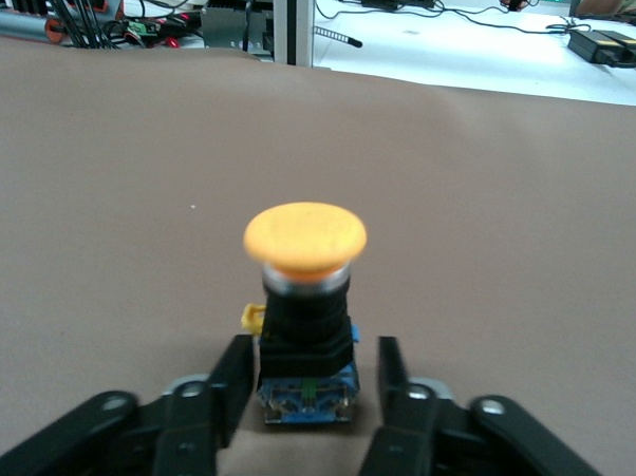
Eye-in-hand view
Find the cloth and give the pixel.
[465, 233]
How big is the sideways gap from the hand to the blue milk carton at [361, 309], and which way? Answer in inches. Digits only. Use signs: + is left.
not in the image
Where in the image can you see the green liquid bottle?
not in view
